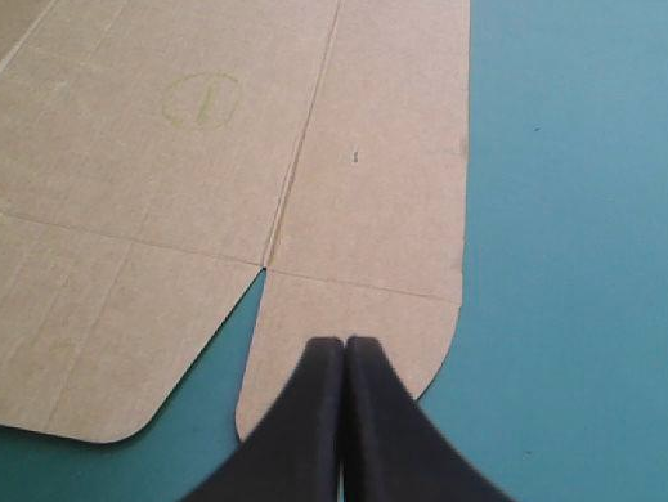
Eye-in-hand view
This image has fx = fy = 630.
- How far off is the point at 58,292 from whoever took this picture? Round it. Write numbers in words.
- thirty centimetres
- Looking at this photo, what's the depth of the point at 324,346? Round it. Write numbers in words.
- eleven centimetres
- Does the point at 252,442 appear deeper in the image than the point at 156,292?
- no
